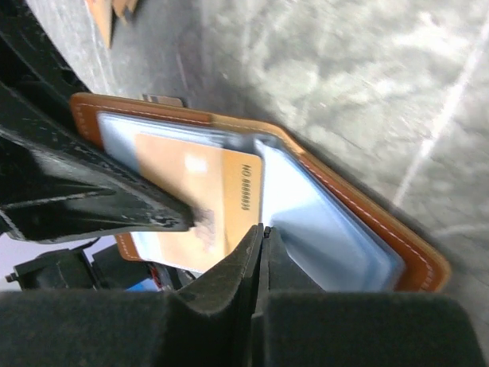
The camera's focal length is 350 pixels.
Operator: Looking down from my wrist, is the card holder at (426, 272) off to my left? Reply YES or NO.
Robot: NO
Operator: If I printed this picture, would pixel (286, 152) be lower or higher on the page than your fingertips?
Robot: higher
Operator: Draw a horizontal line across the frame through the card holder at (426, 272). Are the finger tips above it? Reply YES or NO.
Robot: YES
